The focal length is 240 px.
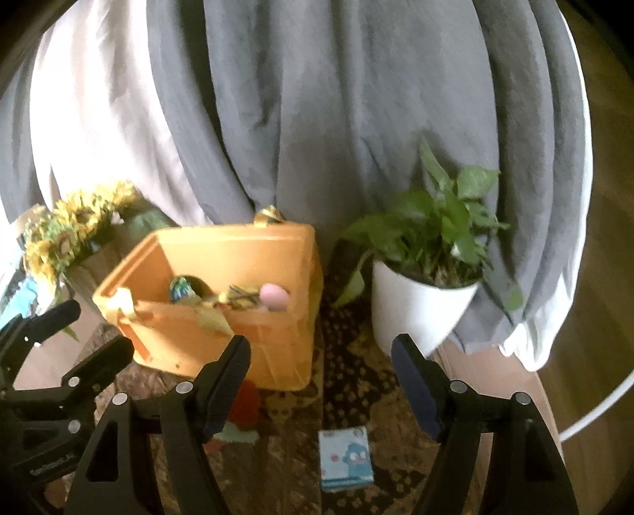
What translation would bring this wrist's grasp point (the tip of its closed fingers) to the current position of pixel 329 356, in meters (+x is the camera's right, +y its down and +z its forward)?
(0.011, 0.085, 0.208)

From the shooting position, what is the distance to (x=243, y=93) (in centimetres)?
26.0

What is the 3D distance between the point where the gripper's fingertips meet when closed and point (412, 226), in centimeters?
16.3

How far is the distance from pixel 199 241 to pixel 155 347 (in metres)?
0.18

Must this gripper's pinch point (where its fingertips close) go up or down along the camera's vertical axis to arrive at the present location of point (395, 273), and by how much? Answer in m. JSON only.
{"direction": "up", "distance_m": 0.035}

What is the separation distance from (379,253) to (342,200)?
12.1 centimetres

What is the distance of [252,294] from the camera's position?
395 millimetres

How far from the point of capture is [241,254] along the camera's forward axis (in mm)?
371

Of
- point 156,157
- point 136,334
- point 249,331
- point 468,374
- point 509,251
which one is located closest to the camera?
point 249,331

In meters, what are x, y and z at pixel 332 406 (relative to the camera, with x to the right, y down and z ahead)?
(0.014, 0.168, 0.273)

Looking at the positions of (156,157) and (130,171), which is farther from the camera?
(156,157)

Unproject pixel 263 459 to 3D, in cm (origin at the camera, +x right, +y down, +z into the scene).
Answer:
(-6.5, 21.4, 21.2)

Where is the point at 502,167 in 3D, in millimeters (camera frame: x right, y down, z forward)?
(221, -127, 216)

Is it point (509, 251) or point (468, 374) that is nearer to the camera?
point (509, 251)

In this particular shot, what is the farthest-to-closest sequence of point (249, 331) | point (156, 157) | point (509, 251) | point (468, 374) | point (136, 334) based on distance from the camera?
point (156, 157), point (468, 374), point (136, 334), point (509, 251), point (249, 331)

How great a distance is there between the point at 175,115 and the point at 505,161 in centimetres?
45.3

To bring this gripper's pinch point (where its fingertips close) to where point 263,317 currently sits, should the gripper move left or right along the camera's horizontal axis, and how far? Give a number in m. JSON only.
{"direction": "left", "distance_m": 0.051}

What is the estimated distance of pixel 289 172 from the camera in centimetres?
30.4

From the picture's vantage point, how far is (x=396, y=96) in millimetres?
245

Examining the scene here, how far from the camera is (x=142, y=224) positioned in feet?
1.12

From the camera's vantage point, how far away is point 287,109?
0.795 ft

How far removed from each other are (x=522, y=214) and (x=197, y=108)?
439mm

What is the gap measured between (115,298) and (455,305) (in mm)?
389

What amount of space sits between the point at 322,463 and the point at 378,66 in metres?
0.49

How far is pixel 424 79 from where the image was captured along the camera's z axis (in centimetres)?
20.0

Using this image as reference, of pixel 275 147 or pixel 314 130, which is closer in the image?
pixel 314 130

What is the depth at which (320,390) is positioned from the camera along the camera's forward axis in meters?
0.29
